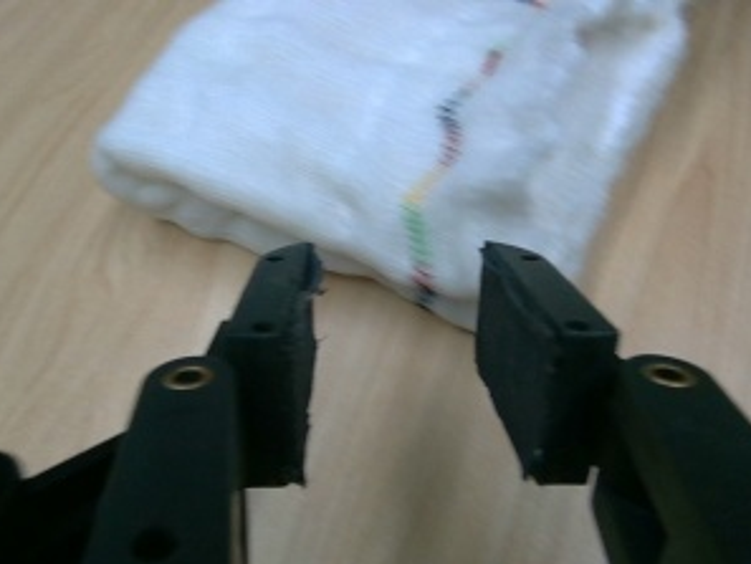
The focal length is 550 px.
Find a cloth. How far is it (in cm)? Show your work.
Pixel: (395, 132)
Endpoints: (94, 164), (623, 164)
Apparent span = 623 - 94 = 529 px
Actual span ≈ 14.8 cm
Distance from the camera = focal length * actual span / apparent span = 550 * 14.8 / 529 = 15.4 cm
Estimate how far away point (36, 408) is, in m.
0.15
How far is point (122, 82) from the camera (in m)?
0.21
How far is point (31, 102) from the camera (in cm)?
21.7
